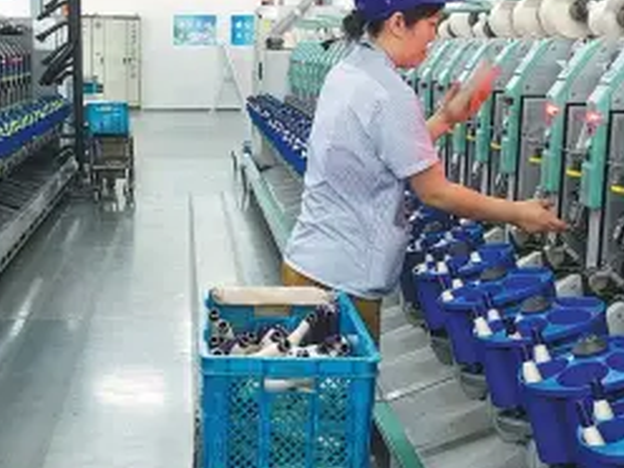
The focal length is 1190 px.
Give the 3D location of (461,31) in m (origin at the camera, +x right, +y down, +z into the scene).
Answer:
(0.88, -1.20, 7.30)

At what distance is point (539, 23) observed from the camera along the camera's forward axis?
210 inches

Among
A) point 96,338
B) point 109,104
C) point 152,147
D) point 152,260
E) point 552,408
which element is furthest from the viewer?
point 152,147

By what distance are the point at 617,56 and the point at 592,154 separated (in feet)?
1.60

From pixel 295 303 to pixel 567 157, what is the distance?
1.36 m

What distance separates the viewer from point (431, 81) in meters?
6.73

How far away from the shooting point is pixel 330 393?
293cm

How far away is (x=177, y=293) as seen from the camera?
8436 mm

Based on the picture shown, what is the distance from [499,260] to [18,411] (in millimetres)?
2654

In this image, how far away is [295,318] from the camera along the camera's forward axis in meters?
3.60

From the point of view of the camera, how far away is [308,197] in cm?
372

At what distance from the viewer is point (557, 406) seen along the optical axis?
290 cm

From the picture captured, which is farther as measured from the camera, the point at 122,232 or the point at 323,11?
the point at 323,11

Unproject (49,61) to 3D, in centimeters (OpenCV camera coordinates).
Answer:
(-298, -195, 1351)

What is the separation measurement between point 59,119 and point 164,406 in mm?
7875

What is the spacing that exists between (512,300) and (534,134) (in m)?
1.33

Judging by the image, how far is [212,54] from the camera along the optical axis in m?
24.9

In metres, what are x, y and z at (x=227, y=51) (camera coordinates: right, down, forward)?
(-1.74, -3.73, 24.74)

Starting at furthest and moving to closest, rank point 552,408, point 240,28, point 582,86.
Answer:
point 240,28, point 582,86, point 552,408

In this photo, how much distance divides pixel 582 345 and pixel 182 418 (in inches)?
121

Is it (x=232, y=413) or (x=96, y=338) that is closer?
(x=232, y=413)

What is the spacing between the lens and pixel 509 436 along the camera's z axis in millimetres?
3497

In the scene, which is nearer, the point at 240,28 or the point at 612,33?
the point at 612,33
